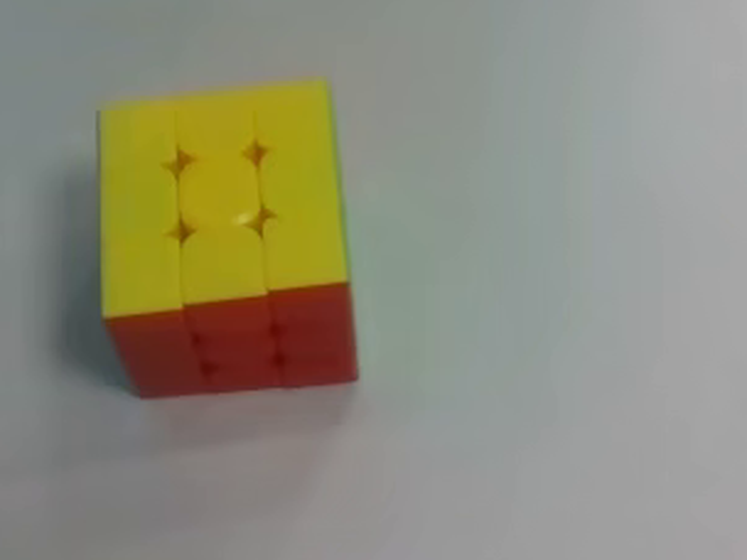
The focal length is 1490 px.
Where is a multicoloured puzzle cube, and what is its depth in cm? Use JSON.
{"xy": [224, 224], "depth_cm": 25.1}
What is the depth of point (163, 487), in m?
0.27
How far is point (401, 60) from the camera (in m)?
0.31
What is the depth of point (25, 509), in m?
0.27
